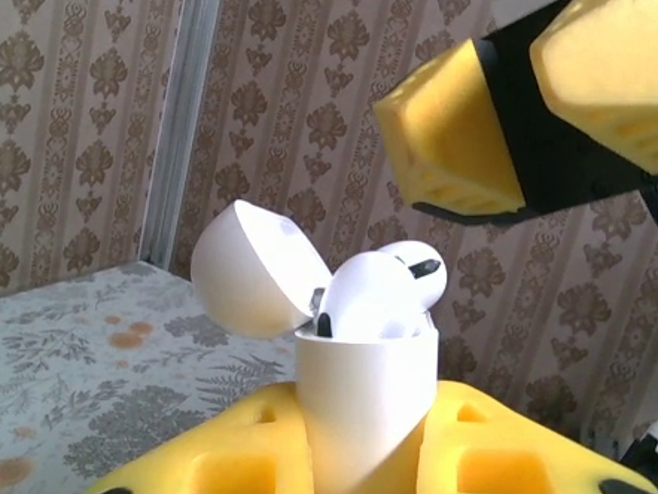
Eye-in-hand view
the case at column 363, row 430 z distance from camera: 0.079 m
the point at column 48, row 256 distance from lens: 0.849 m
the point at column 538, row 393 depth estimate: 0.798 m
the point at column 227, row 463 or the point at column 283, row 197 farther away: The point at column 283, row 197
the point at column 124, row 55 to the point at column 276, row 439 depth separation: 0.763 m
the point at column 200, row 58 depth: 0.930 m
